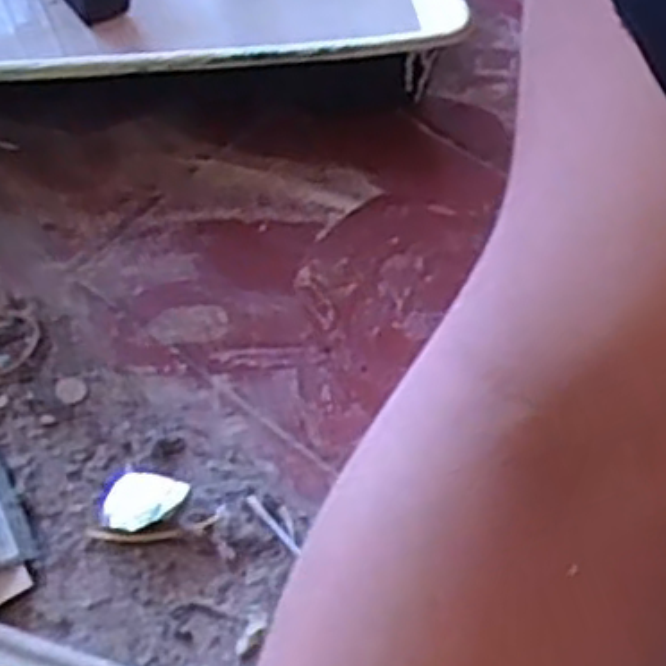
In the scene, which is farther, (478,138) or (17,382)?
(478,138)

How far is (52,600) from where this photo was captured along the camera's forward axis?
0.456 metres

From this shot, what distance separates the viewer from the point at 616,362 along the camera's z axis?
0.695ft

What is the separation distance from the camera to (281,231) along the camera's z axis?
565mm

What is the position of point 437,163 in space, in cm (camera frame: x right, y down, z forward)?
(5.8, -9.4, 59.5)

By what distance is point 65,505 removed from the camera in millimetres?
477

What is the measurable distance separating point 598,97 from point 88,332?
37.8cm

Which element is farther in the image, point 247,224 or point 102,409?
point 247,224

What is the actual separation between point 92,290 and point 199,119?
4.64 inches

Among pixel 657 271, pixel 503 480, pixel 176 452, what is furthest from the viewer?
pixel 176 452

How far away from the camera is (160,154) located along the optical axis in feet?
1.917

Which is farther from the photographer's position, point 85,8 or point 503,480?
point 85,8

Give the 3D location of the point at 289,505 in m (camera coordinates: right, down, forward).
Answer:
(-0.019, 0.075, 0.483)

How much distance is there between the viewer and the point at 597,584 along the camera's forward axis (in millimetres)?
239

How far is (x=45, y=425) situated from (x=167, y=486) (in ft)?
0.218

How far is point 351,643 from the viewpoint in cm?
23.9

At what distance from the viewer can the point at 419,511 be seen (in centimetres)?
23.6

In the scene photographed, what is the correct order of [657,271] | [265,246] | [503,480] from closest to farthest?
[657,271]
[503,480]
[265,246]

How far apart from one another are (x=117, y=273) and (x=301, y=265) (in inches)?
3.65

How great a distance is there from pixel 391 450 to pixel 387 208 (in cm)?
34.6

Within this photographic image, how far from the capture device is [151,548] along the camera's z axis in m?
0.469

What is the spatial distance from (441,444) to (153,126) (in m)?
0.403

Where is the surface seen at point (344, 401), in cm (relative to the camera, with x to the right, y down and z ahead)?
(0.6, 3.2, 51.4)
